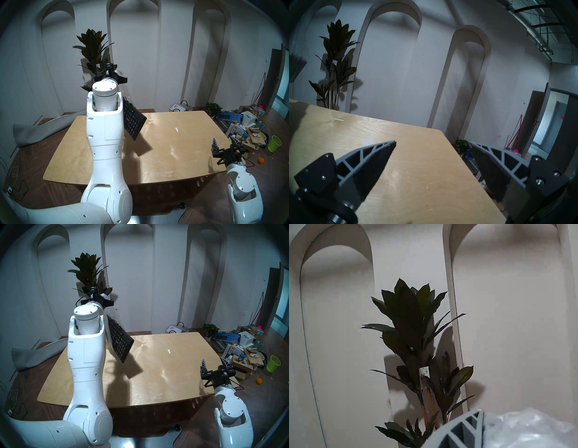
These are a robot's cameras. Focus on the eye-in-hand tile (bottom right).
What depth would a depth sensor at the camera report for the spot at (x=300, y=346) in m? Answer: 1.9 metres
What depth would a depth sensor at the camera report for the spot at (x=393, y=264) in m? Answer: 1.6 metres
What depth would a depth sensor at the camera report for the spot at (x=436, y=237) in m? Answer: 1.5 metres
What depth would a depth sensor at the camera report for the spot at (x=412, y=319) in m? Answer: 1.2 metres
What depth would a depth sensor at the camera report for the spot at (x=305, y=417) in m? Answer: 1.8 metres
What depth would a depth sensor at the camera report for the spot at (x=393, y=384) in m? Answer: 1.6 metres
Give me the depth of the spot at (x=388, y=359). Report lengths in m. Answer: 1.6 metres
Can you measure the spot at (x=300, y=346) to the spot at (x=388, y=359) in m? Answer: 0.9 metres
